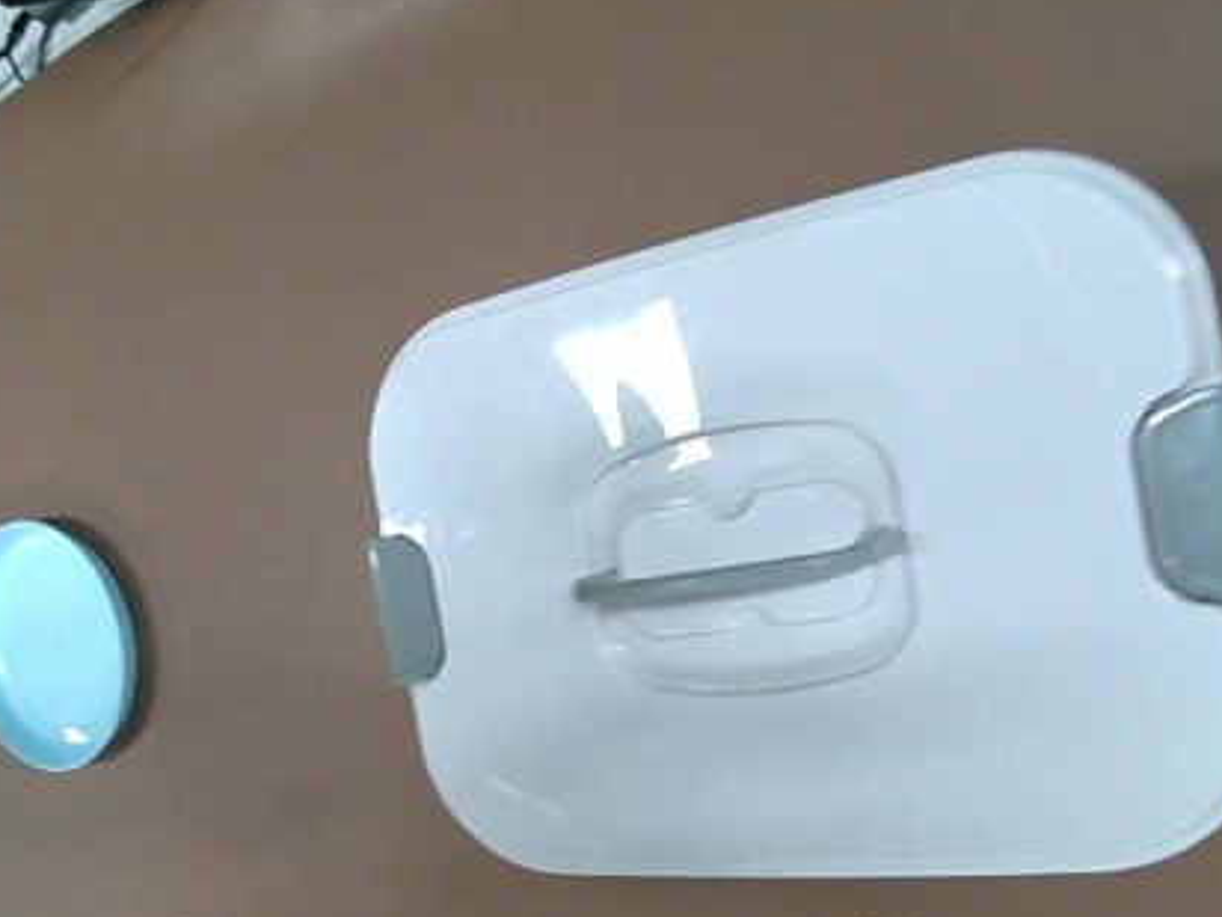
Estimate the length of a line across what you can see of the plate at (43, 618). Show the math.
Physical size ≈ 18.7 cm
Opposite edges: (45, 526), (45, 770)
Size in pixels = 770 − 526 = 244 px
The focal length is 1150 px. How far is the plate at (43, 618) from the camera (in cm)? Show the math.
Depth = focal length × physical size / size in pixels = 1150 × 18.7 / 244 = 88.1 cm
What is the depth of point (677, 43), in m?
0.575
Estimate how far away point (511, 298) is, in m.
0.461
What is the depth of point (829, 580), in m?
0.411
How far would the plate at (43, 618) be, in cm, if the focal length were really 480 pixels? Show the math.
Depth = focal length × physical size / size in pixels = 480 × 18.7 / 244 = 36.8 cm
